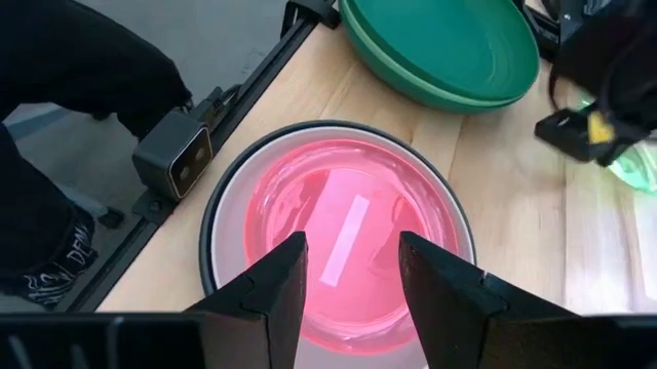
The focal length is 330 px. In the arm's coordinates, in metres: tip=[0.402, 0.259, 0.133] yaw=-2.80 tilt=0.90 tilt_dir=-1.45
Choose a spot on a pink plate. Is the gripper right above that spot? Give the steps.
Pink plate: pixel (349, 241)
Where the gripper would land: (288, 309)
Gap right in the picture: about 0.042 m
Gap up in the picture: about 0.050 m
Picture right, in the arm's axes = (cos(yaw), sin(yaw)) = (cos(-2.80), sin(-2.80)) = (-0.942, -0.335)
Picture up, in the arm's axes = (-sin(yaw), cos(yaw)) = (0.335, -0.942)
Move = gap right * picture right + gap up * picture up = 0.042 * (-0.942, -0.335) + 0.050 * (0.335, -0.942) = (-0.023, -0.061) m
New position = tip + move = (0.402, 0.259) + (-0.023, -0.061) = (0.379, 0.198) m
Distance to move = sqrt((-0.023)^2 + (-0.061)^2) = 0.065 m
Lined up (within 0.02 m)? 0.065 >= 0.02, so no
